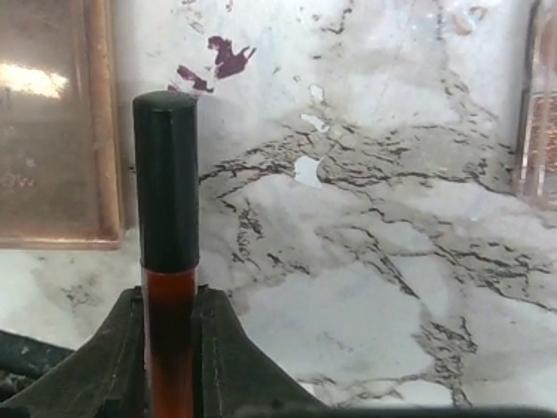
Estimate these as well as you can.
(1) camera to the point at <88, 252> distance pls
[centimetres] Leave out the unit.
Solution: 15.2
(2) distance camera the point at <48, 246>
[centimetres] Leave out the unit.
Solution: 14.1
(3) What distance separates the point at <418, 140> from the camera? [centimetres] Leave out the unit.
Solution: 14.6
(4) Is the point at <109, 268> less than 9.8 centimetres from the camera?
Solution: no
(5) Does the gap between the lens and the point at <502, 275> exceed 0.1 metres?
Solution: yes
